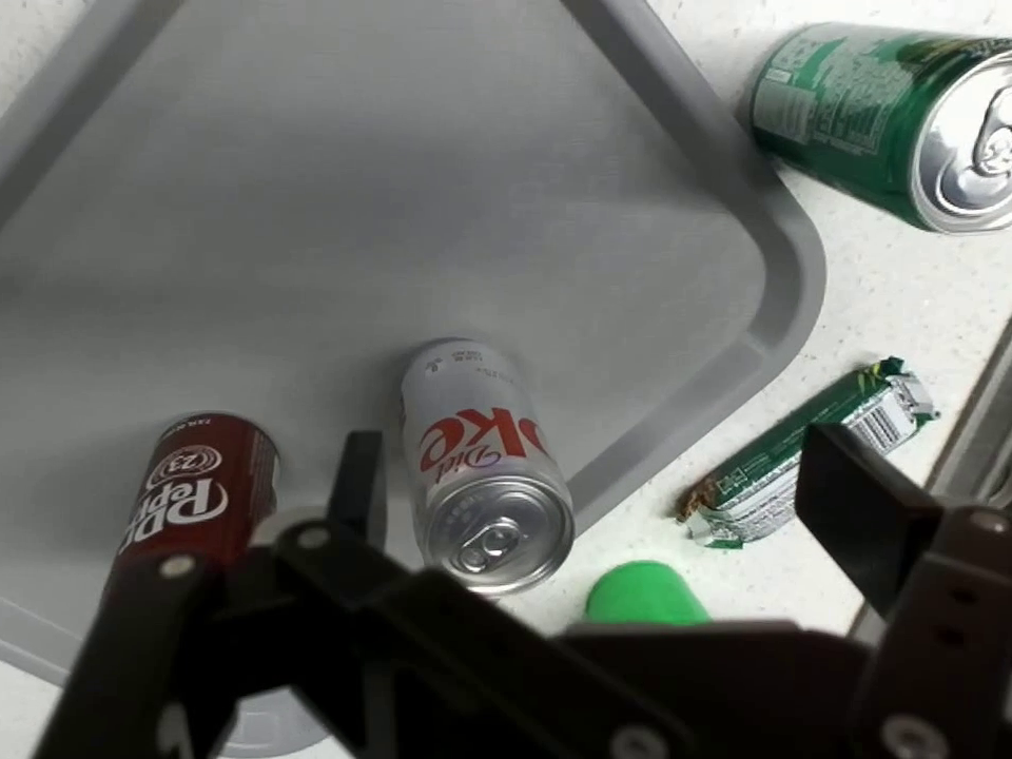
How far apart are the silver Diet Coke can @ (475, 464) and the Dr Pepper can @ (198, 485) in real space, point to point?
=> Approximately 4.4 inches.
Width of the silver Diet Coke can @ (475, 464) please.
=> Approximately 2.1 inches.
